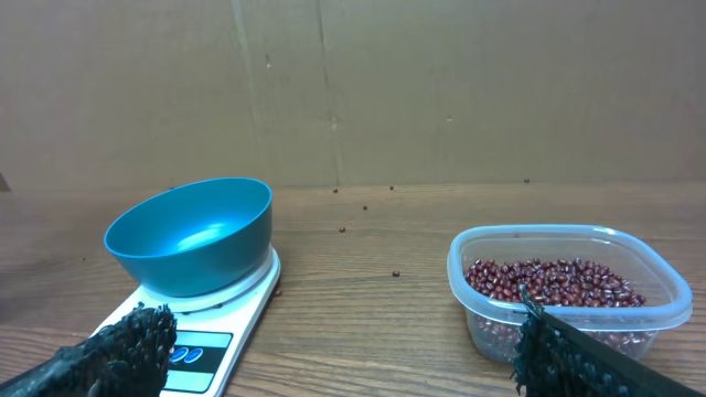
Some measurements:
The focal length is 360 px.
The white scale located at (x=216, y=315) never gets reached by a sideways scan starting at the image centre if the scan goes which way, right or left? Right
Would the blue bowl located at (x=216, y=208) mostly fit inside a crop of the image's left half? Yes
